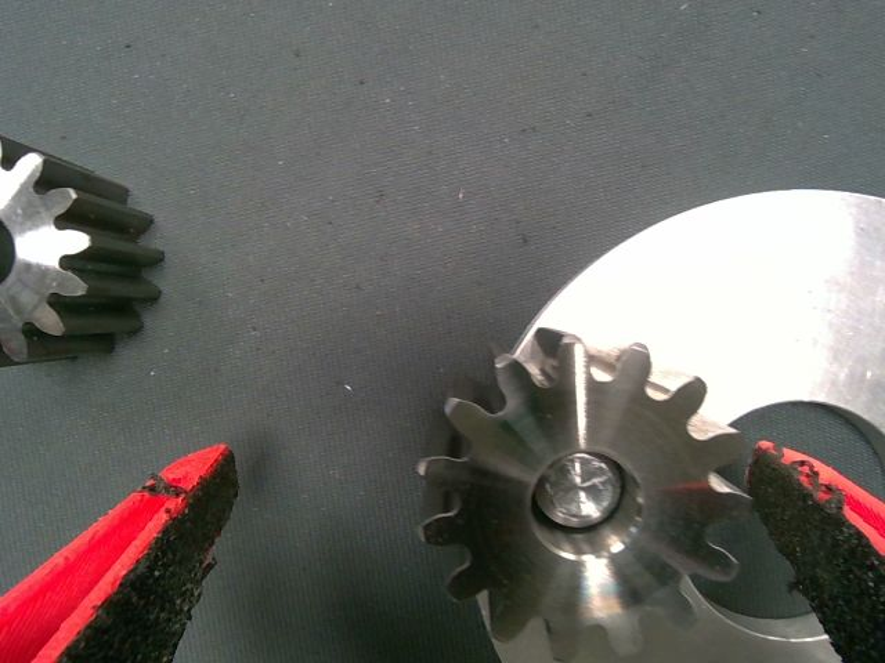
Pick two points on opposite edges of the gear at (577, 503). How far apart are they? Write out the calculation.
Real size ≈ 4.8 cm
Edges: (469, 597), (705, 394)
Apparent size = √((705 - 469)² + (597 - 394)²) = 311 px
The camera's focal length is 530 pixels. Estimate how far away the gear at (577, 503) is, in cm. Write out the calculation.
Depth = focal length · real size / apparent size = 530 · 4.8 / 311 = 8.2 cm
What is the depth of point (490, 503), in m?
0.08
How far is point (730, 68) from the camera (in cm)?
11.4
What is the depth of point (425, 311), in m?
0.12
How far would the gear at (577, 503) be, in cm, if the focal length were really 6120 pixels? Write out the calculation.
Depth = focal length · real size / apparent size = 6120 · 4.8 / 311 = 94.5 cm
